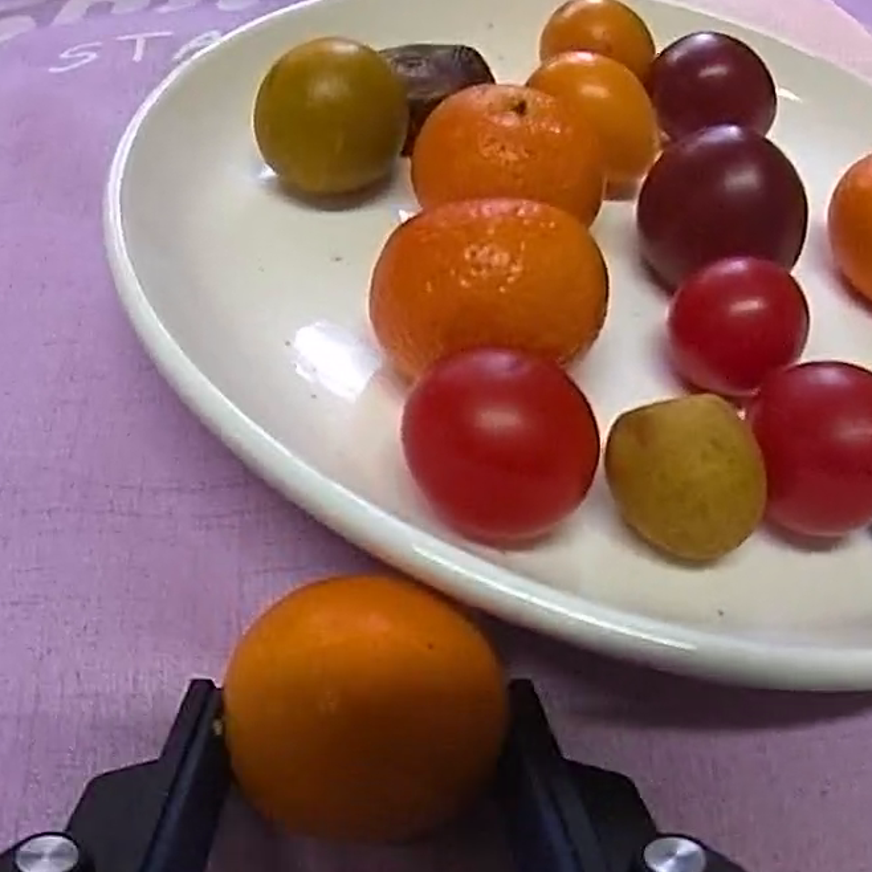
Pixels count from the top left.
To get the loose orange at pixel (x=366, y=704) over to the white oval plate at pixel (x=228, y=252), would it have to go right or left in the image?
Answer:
left
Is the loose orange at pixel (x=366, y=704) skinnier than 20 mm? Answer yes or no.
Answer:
No.
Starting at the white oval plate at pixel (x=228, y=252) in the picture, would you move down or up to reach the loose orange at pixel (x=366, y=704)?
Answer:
down
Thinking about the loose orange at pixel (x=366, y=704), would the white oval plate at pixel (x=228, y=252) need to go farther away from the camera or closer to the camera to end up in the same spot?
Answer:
closer
